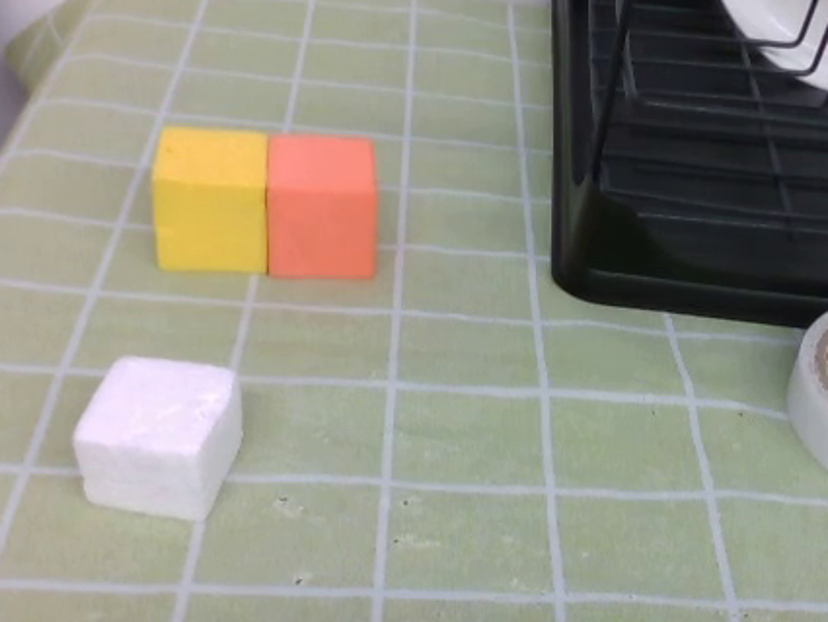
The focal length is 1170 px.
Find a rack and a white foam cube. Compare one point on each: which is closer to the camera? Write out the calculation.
Rack: at (729, 190), depth ~ 47.4 cm
White foam cube: at (158, 437), depth ~ 32.2 cm
Depths: 32.2 < 47.4
Closer: white foam cube
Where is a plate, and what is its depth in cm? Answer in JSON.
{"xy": [811, 39], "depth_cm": 54.7}
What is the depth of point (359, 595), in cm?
32.0
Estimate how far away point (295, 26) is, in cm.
59.9
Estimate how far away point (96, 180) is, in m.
0.463
